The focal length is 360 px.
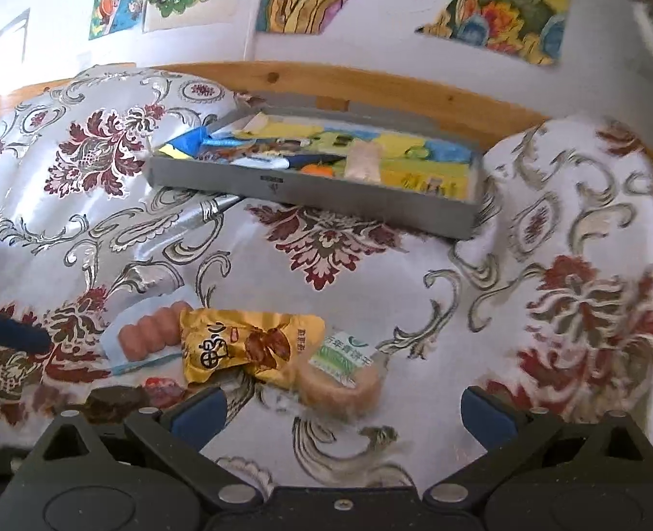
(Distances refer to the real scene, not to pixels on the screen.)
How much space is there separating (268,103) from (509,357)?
549 millimetres

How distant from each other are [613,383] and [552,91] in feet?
1.781

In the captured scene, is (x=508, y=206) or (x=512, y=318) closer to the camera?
(x=512, y=318)

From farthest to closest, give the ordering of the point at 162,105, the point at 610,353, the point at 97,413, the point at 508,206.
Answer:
the point at 162,105 → the point at 508,206 → the point at 97,413 → the point at 610,353

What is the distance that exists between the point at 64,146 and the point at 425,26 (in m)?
0.571

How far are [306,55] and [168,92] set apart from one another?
0.837 feet

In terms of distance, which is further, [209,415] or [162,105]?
[162,105]

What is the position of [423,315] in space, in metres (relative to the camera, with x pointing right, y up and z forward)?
(0.069, -0.035, 0.248)

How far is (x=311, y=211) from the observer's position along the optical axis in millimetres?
328

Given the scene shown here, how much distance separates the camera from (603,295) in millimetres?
169

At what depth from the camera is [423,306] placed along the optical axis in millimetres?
249

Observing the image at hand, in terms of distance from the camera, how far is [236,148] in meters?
0.403

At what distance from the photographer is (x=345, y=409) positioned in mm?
185

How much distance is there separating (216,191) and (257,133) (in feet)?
0.662

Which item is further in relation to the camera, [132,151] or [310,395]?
[132,151]

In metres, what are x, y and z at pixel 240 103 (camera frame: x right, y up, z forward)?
(-0.142, 0.266, 0.539)

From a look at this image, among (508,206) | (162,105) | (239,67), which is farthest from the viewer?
(239,67)

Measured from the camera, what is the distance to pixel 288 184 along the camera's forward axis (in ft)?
1.066

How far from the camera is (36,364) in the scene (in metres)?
0.199

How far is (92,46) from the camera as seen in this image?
2.280 ft

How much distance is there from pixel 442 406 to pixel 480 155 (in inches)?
14.27

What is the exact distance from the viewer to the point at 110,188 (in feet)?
1.255

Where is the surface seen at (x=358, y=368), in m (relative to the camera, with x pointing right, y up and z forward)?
(0.018, -0.058, 0.196)
